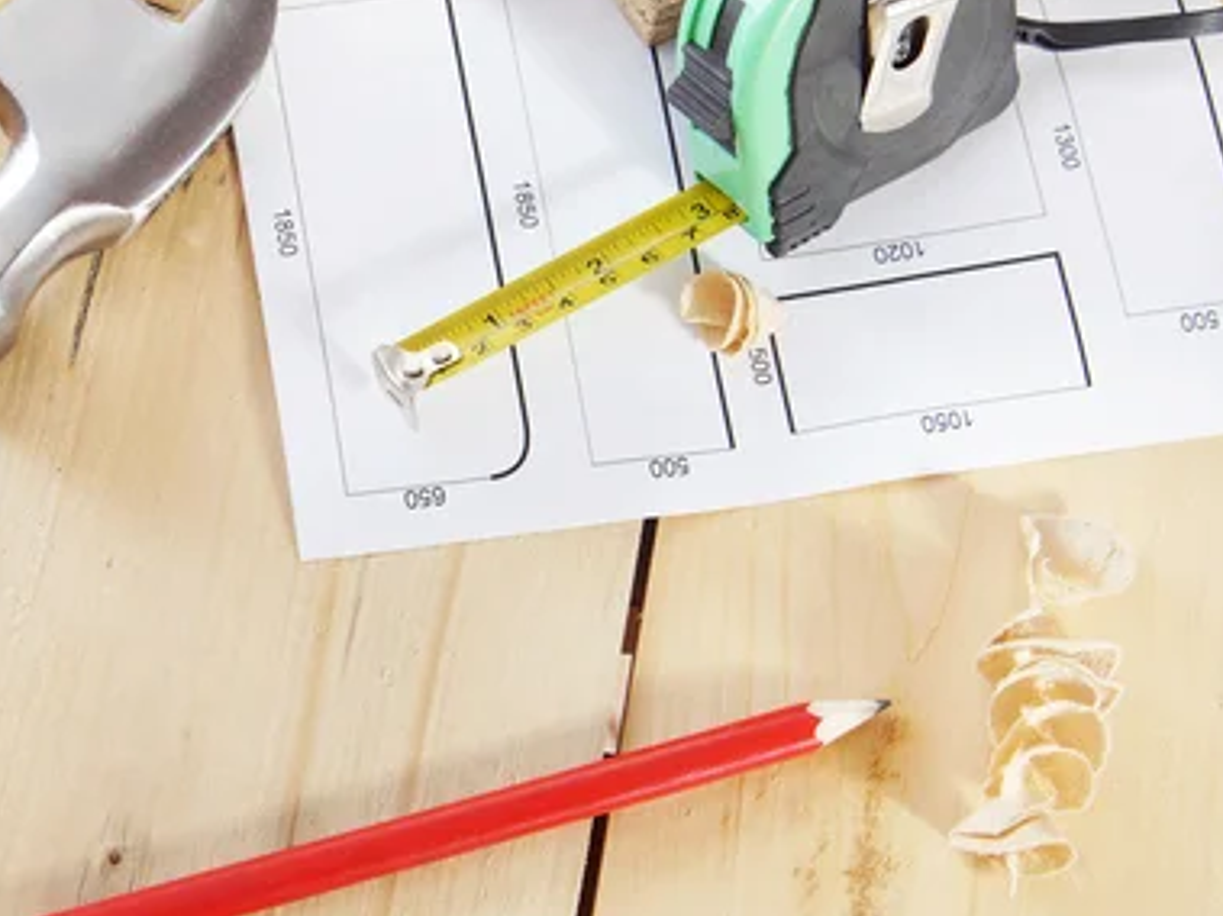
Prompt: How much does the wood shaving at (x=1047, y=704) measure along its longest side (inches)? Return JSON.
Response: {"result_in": 3.0}

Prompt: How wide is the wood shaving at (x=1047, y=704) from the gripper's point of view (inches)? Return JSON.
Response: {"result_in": 0.9}

